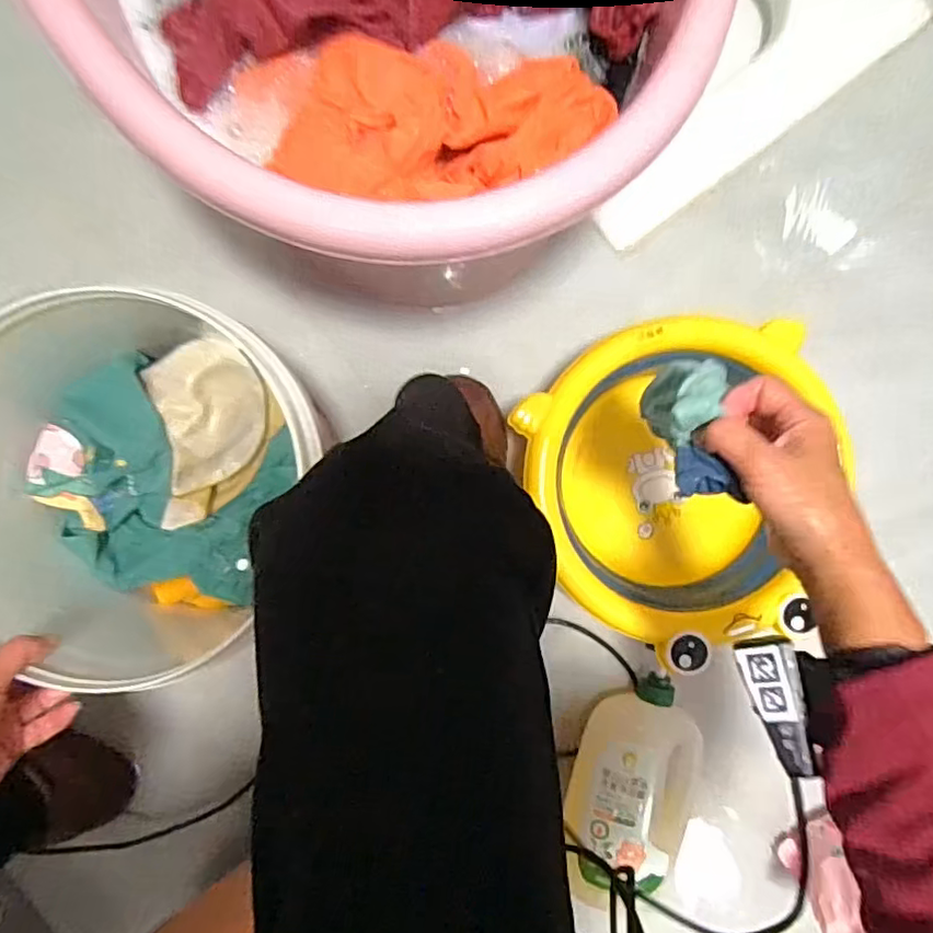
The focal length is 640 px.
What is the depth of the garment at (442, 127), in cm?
43.2
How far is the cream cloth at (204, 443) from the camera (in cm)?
51.2
